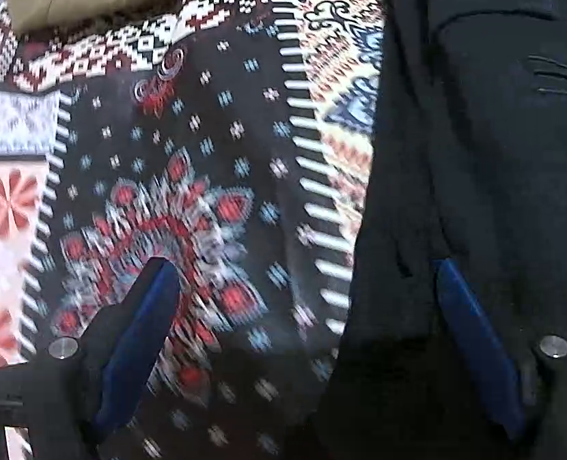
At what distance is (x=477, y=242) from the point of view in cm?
11.6

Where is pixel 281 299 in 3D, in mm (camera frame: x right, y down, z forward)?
(-1, 23, 138)

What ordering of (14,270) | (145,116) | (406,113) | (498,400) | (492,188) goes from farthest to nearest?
(145,116) → (14,270) → (406,113) → (492,188) → (498,400)

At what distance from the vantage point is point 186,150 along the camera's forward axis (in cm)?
17.7

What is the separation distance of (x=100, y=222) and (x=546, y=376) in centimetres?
18.6

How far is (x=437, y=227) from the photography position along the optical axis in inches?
4.86

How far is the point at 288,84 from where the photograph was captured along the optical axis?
171 mm

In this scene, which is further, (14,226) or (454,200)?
(14,226)

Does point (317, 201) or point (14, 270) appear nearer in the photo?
point (317, 201)

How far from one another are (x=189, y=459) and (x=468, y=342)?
10.0 centimetres

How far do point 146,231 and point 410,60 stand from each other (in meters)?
0.13

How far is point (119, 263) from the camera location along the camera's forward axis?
0.18 meters

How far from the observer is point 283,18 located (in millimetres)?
187

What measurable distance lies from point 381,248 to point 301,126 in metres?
0.06

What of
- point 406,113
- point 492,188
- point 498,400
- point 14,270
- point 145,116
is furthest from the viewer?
point 145,116

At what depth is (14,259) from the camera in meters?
0.18

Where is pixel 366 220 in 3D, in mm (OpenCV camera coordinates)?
(27, -3, 138)

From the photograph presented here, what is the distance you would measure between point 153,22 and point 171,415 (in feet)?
0.73

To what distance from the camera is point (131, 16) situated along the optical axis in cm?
23.7

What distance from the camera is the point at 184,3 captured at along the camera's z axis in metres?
0.23

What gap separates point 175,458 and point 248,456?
28 mm

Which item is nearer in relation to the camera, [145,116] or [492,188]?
[492,188]

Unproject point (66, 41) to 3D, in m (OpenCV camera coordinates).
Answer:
(-0.149, -0.119, 0.236)
